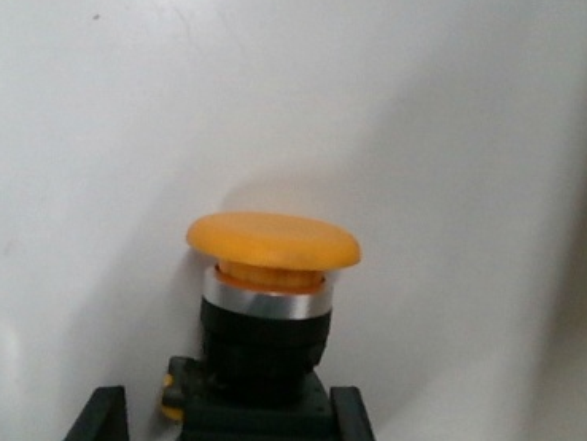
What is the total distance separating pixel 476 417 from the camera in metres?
0.167

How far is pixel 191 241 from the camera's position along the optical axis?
5.27 inches

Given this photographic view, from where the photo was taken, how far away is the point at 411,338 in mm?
162

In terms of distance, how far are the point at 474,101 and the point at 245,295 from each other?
0.250 ft

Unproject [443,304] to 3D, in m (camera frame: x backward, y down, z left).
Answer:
(-0.161, 0.022, -0.038)

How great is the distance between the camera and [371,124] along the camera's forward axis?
0.152 meters

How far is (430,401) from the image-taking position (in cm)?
16.5

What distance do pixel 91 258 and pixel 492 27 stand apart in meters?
0.114

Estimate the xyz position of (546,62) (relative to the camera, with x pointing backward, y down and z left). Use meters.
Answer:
(-0.156, -0.040, -0.064)

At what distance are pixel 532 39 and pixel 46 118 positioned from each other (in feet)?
0.395

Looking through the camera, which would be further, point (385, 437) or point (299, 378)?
point (385, 437)

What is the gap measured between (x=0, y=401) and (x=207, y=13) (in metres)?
0.107

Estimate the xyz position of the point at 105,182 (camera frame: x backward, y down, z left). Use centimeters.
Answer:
(-14.5, -0.9, 4.5)

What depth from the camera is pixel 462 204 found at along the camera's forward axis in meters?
0.158

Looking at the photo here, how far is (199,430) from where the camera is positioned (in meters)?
0.129

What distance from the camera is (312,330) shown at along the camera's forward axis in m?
0.133

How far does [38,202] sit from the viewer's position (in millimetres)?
144

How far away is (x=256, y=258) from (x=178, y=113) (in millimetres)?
45

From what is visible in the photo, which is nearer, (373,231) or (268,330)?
(268,330)

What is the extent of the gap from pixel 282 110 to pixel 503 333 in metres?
0.082
